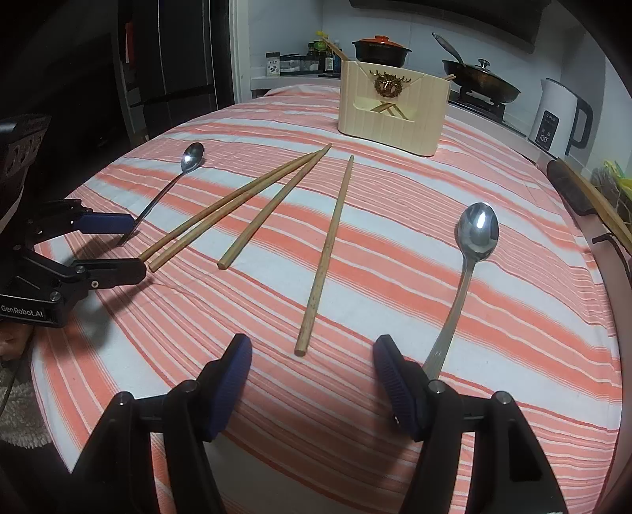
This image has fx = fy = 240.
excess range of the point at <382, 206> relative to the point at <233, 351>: 4 in
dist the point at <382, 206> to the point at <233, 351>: 7 in
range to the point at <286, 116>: 16 in
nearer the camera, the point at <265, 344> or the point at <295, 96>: The point at <265, 344>
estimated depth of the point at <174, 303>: 5 in
